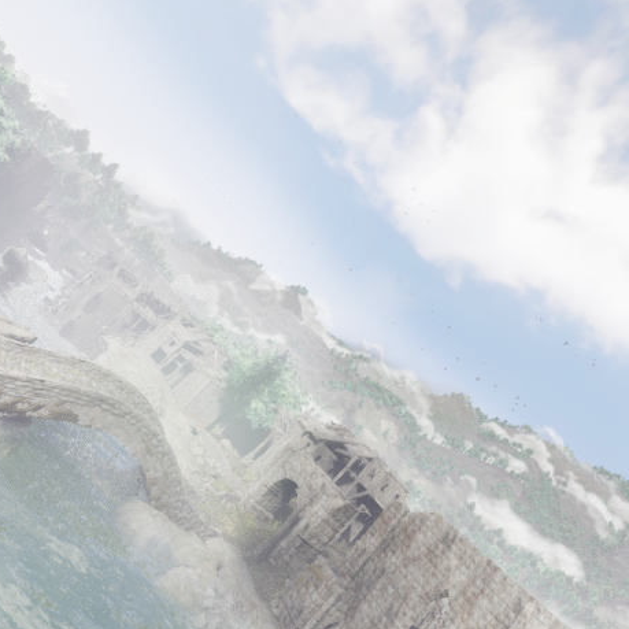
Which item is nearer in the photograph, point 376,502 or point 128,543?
point 128,543

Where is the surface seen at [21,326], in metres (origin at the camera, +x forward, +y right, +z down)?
(31.20, -19.77, 0.88)

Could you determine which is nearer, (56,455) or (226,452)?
(56,455)

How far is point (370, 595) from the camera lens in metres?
25.5

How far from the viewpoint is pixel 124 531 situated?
23.2 metres

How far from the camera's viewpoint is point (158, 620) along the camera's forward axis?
19.4 m

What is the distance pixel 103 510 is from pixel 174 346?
4605 centimetres

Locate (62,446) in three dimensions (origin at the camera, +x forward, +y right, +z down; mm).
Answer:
(26376, -14463, 7637)

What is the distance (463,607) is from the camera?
876 inches

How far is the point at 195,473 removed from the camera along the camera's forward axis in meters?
35.1

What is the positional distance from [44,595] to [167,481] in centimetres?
907

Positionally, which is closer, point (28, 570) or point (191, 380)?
point (28, 570)

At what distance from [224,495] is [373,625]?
14326 millimetres

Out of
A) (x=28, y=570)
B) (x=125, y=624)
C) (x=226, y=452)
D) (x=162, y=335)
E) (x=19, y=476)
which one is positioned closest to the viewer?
(x=28, y=570)

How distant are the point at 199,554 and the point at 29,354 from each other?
1397 cm

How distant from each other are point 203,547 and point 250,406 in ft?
89.7

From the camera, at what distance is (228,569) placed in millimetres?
25688

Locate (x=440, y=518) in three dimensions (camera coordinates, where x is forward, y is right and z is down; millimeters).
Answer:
(26253, 7745, 12501)

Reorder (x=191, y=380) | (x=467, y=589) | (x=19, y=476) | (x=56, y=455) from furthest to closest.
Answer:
(x=191, y=380)
(x=56, y=455)
(x=467, y=589)
(x=19, y=476)

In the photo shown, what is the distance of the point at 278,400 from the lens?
5213 cm

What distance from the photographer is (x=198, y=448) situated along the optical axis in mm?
40251

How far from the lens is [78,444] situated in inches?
1110

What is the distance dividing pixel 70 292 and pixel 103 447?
55039 mm
